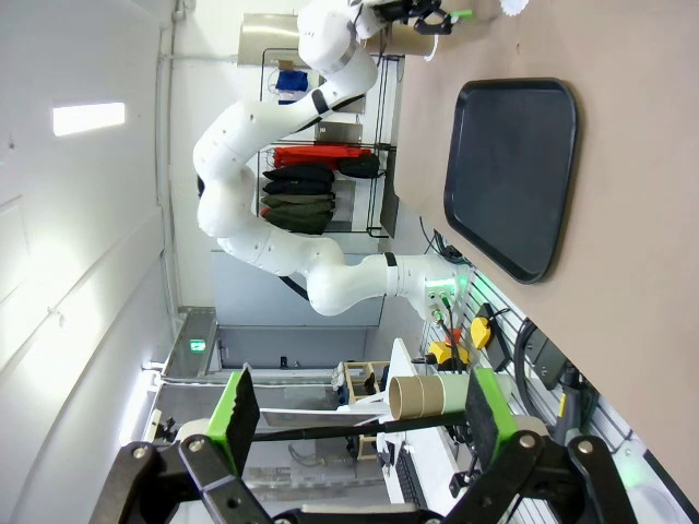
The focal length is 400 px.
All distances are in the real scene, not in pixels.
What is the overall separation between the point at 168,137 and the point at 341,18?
13.225 ft

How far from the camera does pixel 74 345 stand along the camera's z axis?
2363mm

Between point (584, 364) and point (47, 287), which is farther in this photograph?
point (47, 287)

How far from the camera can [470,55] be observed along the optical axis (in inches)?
24.27

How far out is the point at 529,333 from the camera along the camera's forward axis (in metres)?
0.674

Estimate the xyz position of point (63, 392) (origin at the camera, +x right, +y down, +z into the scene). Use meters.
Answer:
(-2.019, 0.857, 2.157)

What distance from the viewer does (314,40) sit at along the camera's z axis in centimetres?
57.2

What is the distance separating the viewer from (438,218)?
0.803 m

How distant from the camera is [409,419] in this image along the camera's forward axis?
0.706 metres

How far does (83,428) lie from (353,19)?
10.808 feet

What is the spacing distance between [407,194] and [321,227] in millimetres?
3329

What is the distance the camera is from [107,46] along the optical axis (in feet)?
7.640

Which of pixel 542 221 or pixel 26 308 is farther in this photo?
pixel 26 308

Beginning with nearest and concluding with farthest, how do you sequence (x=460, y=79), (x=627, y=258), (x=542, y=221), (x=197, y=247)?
(x=627, y=258), (x=542, y=221), (x=460, y=79), (x=197, y=247)

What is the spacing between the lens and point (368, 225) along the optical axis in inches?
182.69

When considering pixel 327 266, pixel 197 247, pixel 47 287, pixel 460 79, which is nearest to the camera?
pixel 460 79

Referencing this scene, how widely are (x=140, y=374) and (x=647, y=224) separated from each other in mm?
4395

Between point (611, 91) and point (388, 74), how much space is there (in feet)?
13.584

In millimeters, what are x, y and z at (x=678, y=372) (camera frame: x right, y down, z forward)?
(274, 86, 242)

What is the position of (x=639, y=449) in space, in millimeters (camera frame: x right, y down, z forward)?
(390, 243, 394)

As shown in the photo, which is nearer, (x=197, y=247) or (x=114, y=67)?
(x=114, y=67)

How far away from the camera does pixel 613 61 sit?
29.8cm

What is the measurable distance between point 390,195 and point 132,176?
2.772 meters
